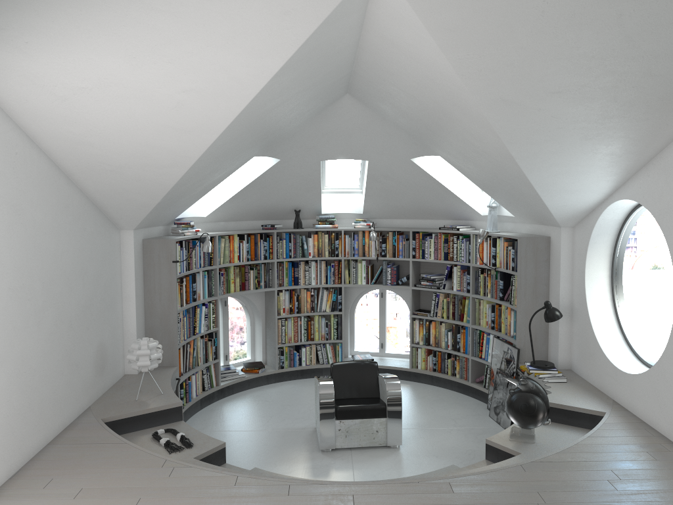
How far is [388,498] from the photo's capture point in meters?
3.49

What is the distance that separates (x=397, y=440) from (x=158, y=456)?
2.54 meters

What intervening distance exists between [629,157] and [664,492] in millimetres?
2368

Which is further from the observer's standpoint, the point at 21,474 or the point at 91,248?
the point at 91,248

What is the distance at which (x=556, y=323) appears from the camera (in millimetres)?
6085

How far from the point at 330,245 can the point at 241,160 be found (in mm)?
2408

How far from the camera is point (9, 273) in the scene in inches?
149

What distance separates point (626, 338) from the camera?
213 inches

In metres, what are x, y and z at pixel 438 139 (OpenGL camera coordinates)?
(0.96, 0.90, -5.49)

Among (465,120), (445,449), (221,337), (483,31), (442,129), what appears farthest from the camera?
(221,337)

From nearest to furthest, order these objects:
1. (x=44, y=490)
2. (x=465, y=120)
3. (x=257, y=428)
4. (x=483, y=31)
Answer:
(x=483, y=31), (x=44, y=490), (x=465, y=120), (x=257, y=428)

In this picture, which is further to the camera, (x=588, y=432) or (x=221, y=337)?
(x=221, y=337)

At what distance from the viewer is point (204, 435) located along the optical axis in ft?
15.9

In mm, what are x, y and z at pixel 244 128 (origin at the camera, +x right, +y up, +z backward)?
(-696, 802, -4393)

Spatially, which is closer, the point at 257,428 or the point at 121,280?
the point at 121,280

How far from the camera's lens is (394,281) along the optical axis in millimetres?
7862

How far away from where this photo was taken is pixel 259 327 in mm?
8071

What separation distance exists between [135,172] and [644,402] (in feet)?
14.6

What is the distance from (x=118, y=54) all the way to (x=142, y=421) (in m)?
3.15

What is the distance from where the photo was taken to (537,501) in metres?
3.45

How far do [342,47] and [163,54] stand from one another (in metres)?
1.18

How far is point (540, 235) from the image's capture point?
254 inches

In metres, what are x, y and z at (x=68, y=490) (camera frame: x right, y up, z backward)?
(-1.66, -1.58, -3.61)
